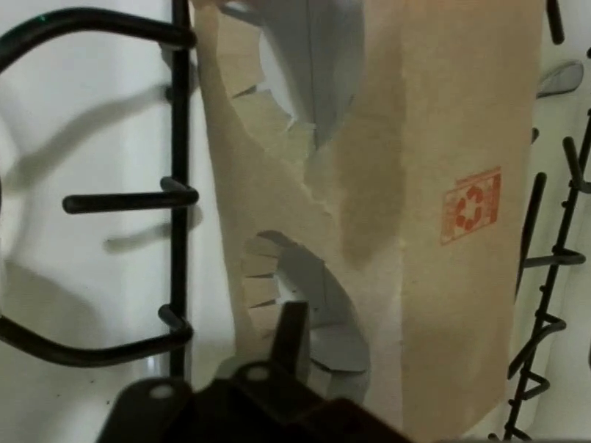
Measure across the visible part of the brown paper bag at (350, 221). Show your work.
True size ≈ 12.4 cm
Edges: (221, 221), (520, 221)
Size in the image = 520 − 221 = 299 px
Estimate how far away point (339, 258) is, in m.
0.184
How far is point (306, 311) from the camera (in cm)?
15.0
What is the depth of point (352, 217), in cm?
17.3
